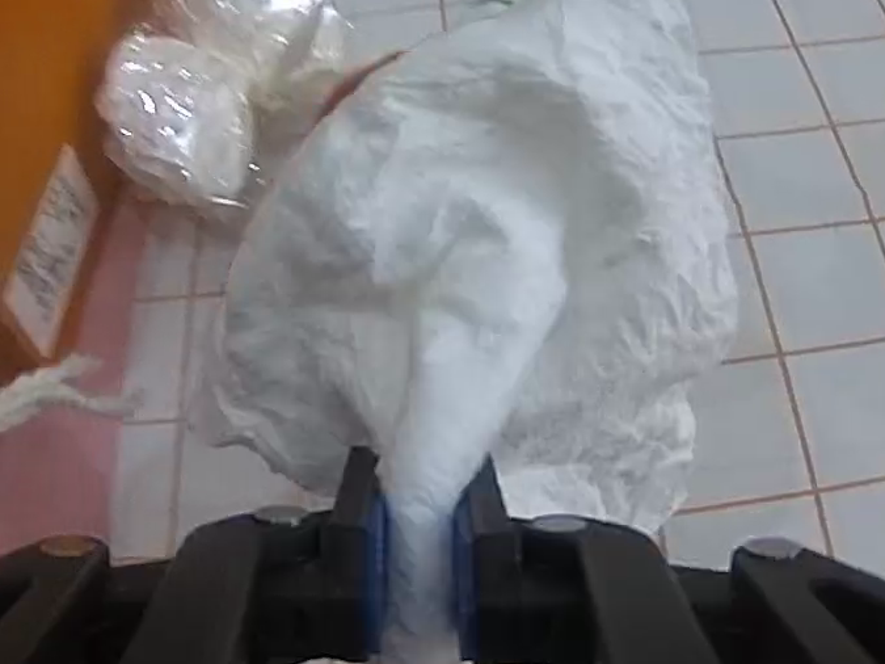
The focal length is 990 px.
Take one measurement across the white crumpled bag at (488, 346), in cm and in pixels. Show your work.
Actual size ≈ 8.2 cm
Edge pixels: (260, 455), (738, 229)
Size in pixels = √((738 − 260)² + (455 − 229)²) = 529 px
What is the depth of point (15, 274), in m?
0.299
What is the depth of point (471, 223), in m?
0.138
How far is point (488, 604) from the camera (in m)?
0.089
